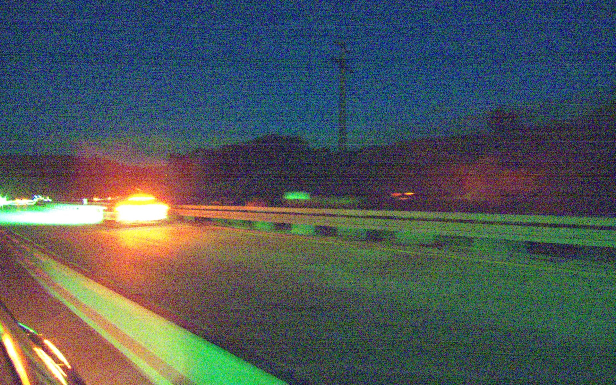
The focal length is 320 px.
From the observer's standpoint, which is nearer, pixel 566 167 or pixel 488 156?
pixel 566 167

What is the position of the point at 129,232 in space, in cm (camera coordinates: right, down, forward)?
(-664, 153, 1220)

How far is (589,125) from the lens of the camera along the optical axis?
6414 cm

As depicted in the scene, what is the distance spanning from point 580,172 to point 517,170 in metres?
9.43

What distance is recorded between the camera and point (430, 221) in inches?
312

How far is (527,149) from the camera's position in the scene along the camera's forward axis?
217ft

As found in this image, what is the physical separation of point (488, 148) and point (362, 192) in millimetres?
29745

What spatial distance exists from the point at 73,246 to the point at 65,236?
2.97m

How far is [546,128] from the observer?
69.0 m

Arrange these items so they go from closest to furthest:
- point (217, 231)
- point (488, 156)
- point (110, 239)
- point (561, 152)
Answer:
point (110, 239)
point (217, 231)
point (561, 152)
point (488, 156)

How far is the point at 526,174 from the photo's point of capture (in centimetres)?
6064

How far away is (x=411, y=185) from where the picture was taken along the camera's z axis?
73134mm

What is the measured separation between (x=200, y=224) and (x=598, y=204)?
5707cm

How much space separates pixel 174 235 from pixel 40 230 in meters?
6.58

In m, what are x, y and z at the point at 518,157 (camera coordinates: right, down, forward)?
(43.89, -6.74, 65.35)

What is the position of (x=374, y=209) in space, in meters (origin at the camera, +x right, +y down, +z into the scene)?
(2.05, 0.50, 9.20)

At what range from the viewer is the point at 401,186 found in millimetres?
75513

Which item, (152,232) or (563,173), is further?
(563,173)

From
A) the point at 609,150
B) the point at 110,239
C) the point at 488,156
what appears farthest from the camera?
the point at 488,156

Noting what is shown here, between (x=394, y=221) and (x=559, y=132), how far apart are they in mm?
77758

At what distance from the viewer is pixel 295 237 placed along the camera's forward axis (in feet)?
33.6

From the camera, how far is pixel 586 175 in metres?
54.2
